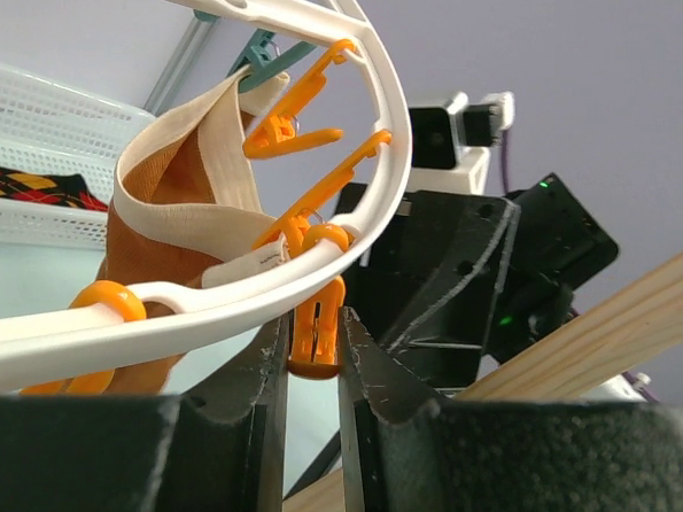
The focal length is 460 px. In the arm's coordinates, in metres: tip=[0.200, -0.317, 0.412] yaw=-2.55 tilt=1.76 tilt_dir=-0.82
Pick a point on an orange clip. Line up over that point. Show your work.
Orange clip: pixel (318, 319)
Where the gripper would land: (312, 322)
Gap right in the image ≈ -0.003 m
Gap up in the image ≈ -0.006 m
Image right, in the arm's axes = (cos(yaw), sin(yaw)) = (cos(-2.55), sin(-2.55)) = (-0.830, -0.558)
Image up, in the arm's axes = (-sin(yaw), cos(yaw)) = (0.558, -0.830)
Move = gap right × image right + gap up × image up = -0.003 × (-0.830, -0.558) + (-0.006) × (0.558, -0.830) = (-0.001, 0.007) m
New position = tip + move = (0.200, -0.317) + (-0.001, 0.007) = (0.199, -0.310) m
Length of the move = √((-0.001)² + 0.007²) = 0.007 m
Already lined up (within 0.02 m)? 0.007 < 0.02, so yes
